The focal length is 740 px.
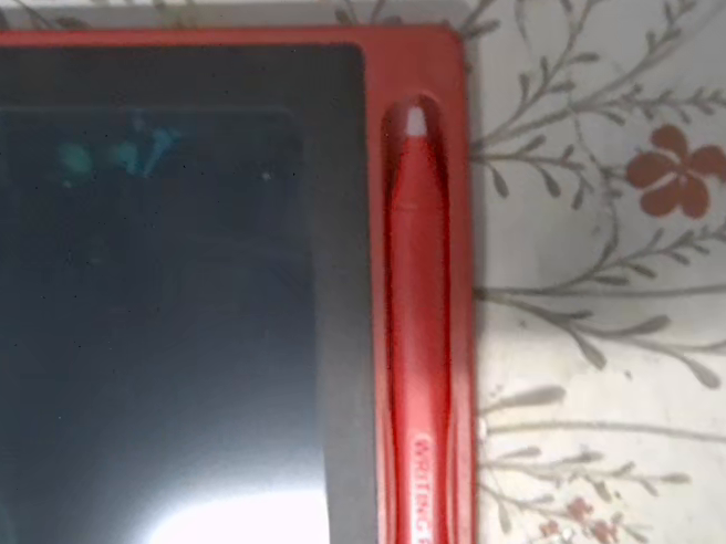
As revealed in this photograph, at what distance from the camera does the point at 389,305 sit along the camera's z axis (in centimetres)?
12.2

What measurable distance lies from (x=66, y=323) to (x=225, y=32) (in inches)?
2.20

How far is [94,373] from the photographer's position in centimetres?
13.9

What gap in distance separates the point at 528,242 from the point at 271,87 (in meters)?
0.046

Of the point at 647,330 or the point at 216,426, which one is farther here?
the point at 216,426

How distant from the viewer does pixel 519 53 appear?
0.109 metres

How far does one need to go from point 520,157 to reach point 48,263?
0.082 meters

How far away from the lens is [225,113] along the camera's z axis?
4.68 inches

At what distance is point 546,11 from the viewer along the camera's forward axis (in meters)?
0.106

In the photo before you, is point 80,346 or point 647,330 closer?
point 647,330

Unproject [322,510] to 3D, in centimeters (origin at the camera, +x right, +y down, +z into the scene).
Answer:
(-0.6, 3.8, 13.9)

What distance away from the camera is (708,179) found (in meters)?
0.108

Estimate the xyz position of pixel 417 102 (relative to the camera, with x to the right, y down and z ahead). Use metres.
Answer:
(0.009, -0.025, 0.112)

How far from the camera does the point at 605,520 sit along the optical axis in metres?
0.128

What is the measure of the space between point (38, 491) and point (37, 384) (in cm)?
2.0

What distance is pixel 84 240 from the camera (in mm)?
132

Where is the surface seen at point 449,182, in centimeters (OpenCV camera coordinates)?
(1.4, -1.3, 11.4)

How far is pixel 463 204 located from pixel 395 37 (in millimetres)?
26

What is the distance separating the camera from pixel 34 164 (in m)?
0.129

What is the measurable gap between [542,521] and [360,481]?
32mm
